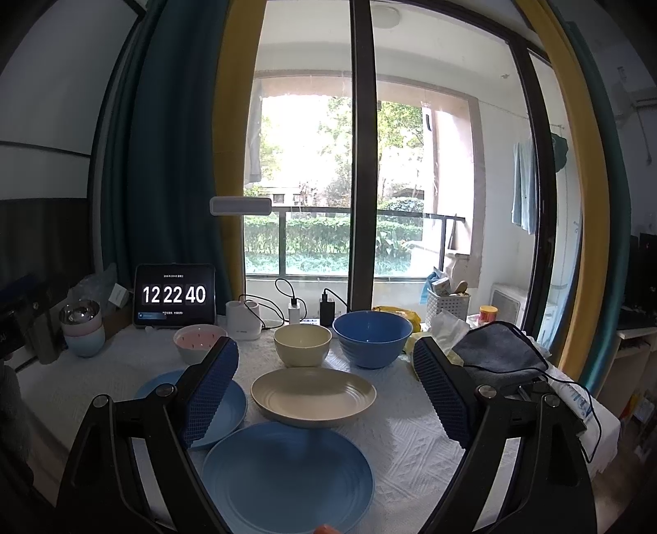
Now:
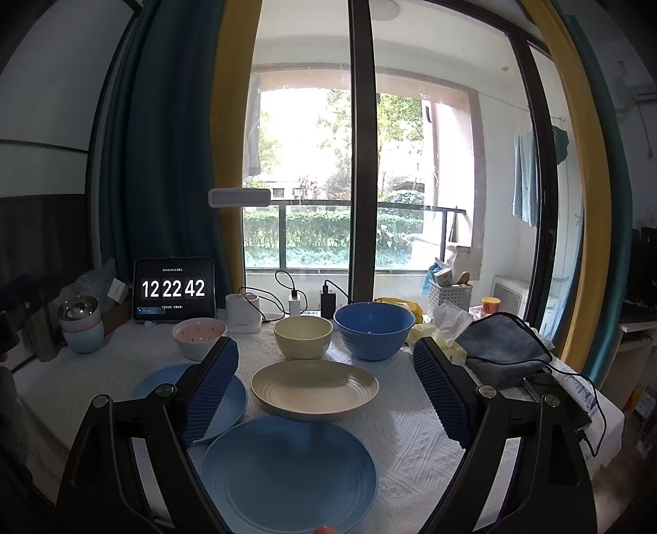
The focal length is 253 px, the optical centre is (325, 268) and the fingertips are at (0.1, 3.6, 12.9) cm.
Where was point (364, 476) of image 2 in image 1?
[360, 481]
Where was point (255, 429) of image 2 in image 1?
[254, 435]
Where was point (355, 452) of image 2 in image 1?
[352, 457]
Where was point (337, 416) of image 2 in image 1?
[335, 422]
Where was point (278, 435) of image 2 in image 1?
[276, 440]
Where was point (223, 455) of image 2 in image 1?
[223, 460]
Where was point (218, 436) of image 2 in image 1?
[218, 442]
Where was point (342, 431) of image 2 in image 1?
[340, 437]
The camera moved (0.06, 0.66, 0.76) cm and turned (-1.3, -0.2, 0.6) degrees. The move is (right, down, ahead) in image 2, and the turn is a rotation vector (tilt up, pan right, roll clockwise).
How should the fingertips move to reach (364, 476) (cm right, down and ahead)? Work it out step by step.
Same point in image 1: (360, 481)
Lens distortion: too large to triangulate
Estimated depth ≈ 20.9 cm
Right of the camera ≈ 4.4 cm
Down from the camera ≈ 23.3 cm
From the fingertips = (right, down, depth) − fingertips = (4.4, 23.3, 20.9) − (0.1, 3.6, 12.9) = (4.3, 19.7, 8.0) cm
Would closing now pinch that exact spot? no
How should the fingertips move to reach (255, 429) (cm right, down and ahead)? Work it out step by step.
Same point in image 1: (254, 435)
Lens distortion: too large to triangulate
Estimated depth ≈ 27.3 cm
Right of the camera ≈ -9.1 cm
Down from the camera ≈ 21.0 cm
From the fingertips = (right, down, depth) − fingertips = (-9.1, 21.0, 27.3) − (0.1, 3.6, 12.9) = (-9.2, 17.4, 14.4) cm
Would closing now pinch that exact spot? no
